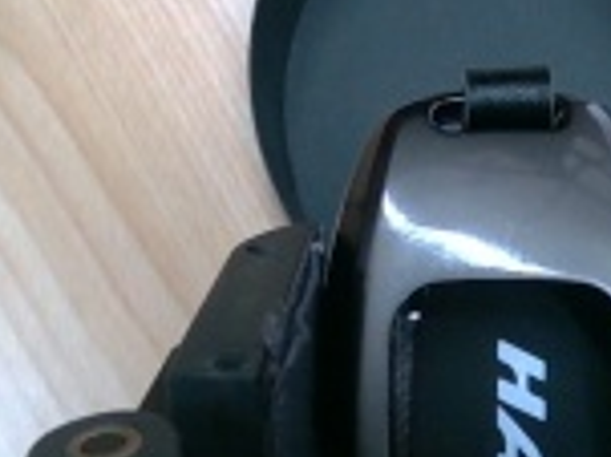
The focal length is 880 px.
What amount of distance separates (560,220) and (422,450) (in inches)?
1.05

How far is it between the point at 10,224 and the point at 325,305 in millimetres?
158

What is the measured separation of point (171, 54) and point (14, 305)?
0.074m

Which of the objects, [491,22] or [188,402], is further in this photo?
[491,22]

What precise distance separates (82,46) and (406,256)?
6.79 inches

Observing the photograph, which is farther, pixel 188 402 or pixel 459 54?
pixel 459 54

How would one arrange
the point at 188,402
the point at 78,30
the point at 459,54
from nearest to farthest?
the point at 188,402 → the point at 459,54 → the point at 78,30

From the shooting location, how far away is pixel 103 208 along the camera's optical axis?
228 mm

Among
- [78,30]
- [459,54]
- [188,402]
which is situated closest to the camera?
[188,402]

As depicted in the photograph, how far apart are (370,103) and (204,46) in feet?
0.152

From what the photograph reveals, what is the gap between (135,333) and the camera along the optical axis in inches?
8.67

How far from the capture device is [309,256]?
0.094 meters

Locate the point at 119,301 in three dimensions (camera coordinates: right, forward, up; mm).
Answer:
(-44, 223, -18)

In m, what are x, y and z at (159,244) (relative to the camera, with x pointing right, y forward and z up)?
(-0.035, 0.223, -0.004)

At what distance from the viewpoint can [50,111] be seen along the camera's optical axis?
237 mm

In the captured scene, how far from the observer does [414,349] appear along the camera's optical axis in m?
0.085

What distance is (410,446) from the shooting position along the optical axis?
83 millimetres

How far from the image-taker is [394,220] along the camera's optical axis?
9.0 centimetres

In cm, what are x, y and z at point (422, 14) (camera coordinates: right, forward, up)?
(3.0, 22.0, 5.4)

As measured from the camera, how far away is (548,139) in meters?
0.095

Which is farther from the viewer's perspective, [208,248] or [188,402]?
[208,248]

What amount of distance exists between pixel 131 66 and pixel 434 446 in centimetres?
17.3

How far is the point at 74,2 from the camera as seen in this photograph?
0.793ft
